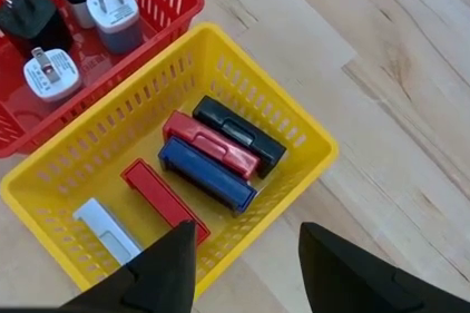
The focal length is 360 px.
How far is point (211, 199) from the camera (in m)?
0.246
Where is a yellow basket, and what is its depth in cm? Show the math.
Position in the image: (304, 129)
Edge pixels: (96, 103), (243, 251)
Size in the image = √((243 - 96)² + (251 - 103)²) = 209 px
Actual size ≈ 11.3 cm
Distance = focal length · actual size / size in the image = 360 · 11.3 / 209 = 19.5 cm
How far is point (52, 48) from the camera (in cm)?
24.8
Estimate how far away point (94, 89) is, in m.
0.202
